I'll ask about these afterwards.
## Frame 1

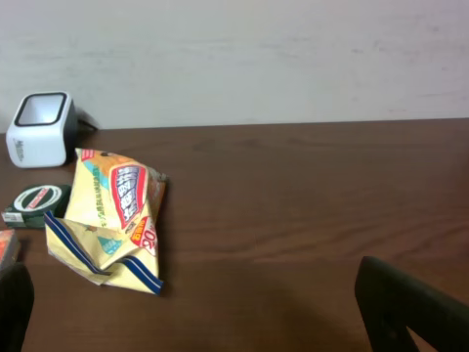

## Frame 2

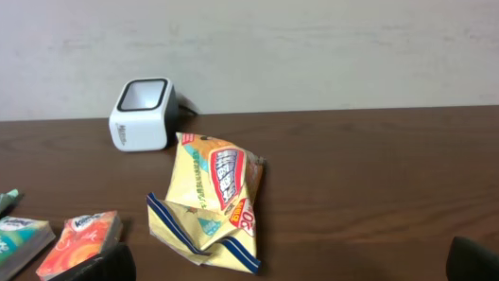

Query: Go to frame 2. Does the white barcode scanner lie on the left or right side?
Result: left
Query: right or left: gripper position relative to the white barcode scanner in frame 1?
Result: right
